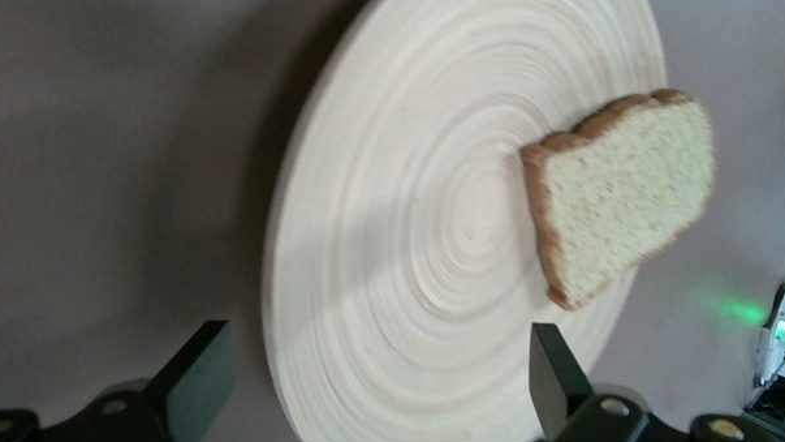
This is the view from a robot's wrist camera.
**Question:** Look at the bread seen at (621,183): is the plate seen at (404,296) to its left or its right in the photo?
**Answer:** left

**Question:** Would the gripper's fingertips pass the bread on a forward move of 35 centimetres? Reply YES or NO.
**Answer:** YES

**Question:** To get the bread to the plate seen at (404,296), which way does it have to go in the frame: down or up?
**Answer:** down

